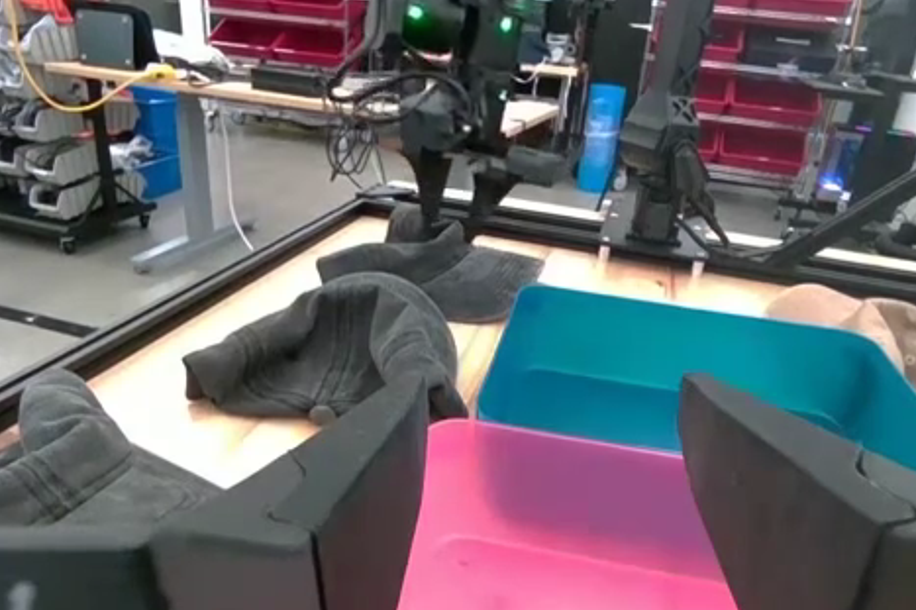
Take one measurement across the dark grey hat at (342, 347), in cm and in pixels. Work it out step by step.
Physical span ≈ 17.1 cm
Endpoints: (191, 354), (453, 343)
Apparent span = √((453 − 191)² + (354 − 343)²) = 262 px
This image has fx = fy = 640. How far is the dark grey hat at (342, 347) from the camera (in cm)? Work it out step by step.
Depth = focal length × physical span / apparent span = 640 × 17.1 / 262 = 41.8 cm
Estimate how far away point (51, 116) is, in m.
2.66
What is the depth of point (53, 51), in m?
2.52
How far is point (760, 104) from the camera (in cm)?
402.7
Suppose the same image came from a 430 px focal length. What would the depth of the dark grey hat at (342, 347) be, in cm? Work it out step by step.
Depth = focal length × physical span / apparent span = 430 × 17.1 / 262 = 28.1 cm
